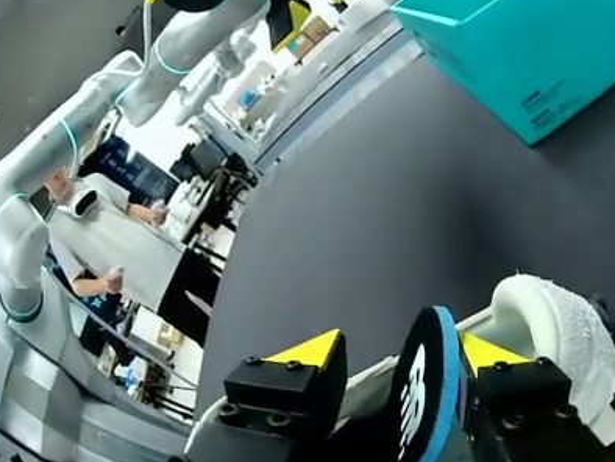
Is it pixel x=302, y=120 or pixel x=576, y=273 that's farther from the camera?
pixel x=302, y=120
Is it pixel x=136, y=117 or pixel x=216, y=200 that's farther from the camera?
pixel x=216, y=200
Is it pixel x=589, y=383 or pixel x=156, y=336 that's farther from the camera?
pixel x=156, y=336
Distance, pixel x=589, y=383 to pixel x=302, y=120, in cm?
121.6 cm
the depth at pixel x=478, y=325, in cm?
12.1 cm
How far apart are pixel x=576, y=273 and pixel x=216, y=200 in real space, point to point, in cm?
201.9 cm
